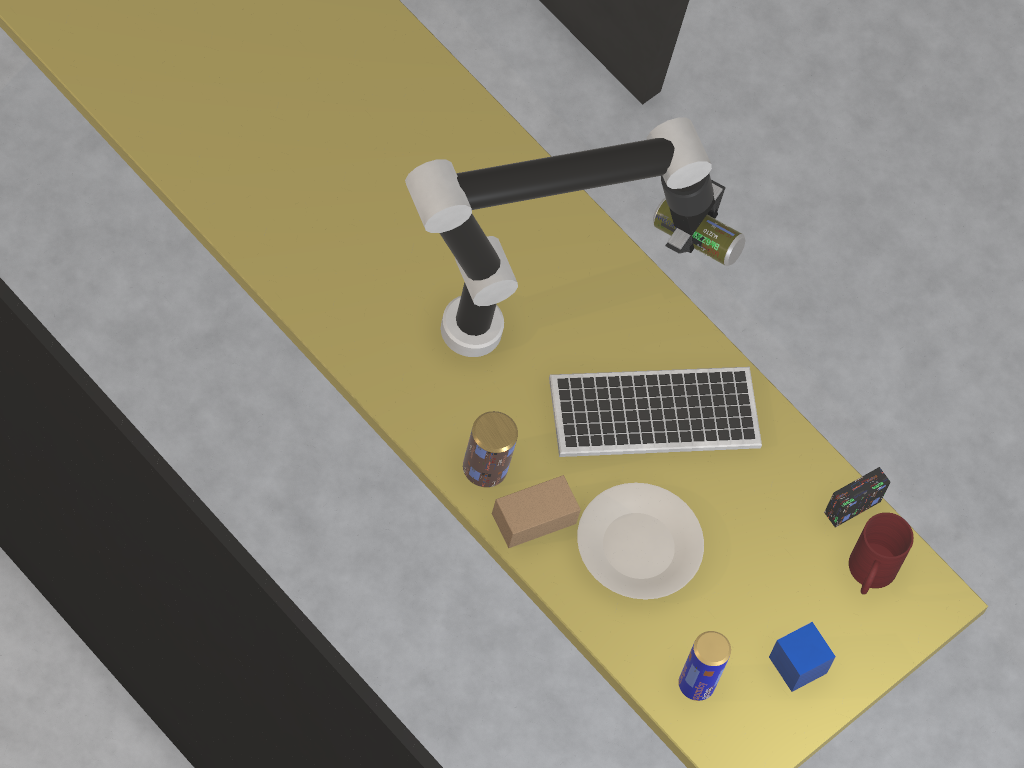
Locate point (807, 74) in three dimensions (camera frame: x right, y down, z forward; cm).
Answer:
(52.0, -54.5, 661.8)

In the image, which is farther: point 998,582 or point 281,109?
point 998,582

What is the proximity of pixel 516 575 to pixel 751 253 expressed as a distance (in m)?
1.23

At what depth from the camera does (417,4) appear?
658.0cm

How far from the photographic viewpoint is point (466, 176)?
5.13 meters

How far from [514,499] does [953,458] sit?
3.877 ft

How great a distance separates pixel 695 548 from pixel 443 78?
861 millimetres

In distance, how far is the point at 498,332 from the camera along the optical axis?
551.8 cm

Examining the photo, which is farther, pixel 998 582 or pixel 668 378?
pixel 998 582

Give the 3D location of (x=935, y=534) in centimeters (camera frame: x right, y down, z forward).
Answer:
(70.2, 24.9, 623.2)

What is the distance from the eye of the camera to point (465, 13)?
6584mm

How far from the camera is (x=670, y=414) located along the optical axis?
18.086ft

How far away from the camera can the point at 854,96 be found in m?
6.61

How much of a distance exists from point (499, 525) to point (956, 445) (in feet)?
3.92

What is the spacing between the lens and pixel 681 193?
17.616 ft

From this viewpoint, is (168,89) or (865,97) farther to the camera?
(865,97)

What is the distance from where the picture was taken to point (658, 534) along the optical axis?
5434mm
